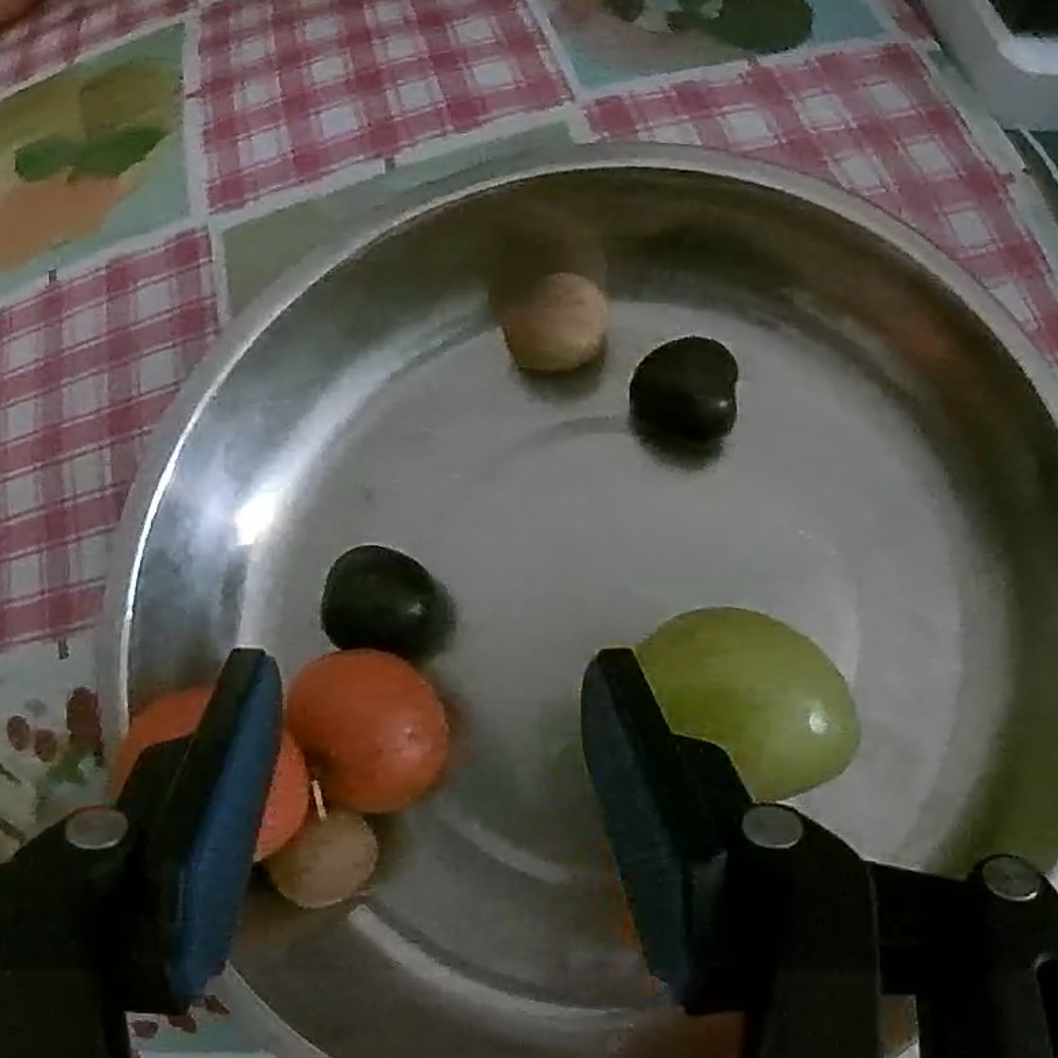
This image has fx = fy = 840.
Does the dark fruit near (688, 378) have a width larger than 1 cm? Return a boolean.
true
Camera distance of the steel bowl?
roughly 17.6 cm
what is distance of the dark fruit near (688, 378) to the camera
roughly 18.5 cm
